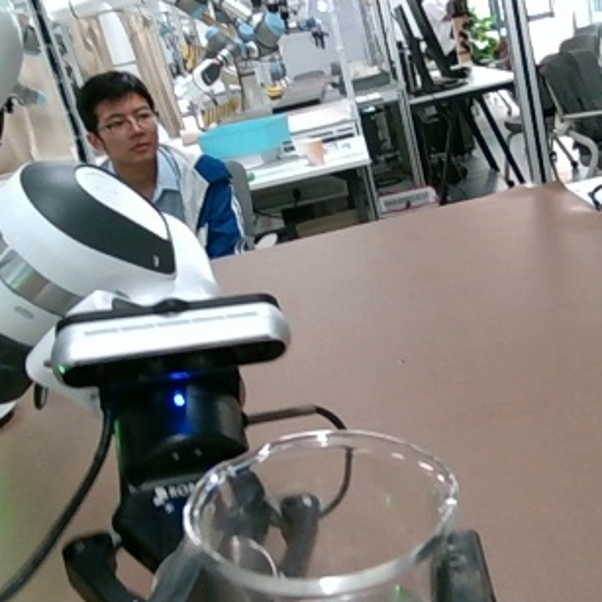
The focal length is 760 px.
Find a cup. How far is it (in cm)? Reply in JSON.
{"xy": [320, 530], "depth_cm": 16.8}
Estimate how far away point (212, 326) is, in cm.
31.8
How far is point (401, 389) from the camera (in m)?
0.868
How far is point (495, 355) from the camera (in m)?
0.898
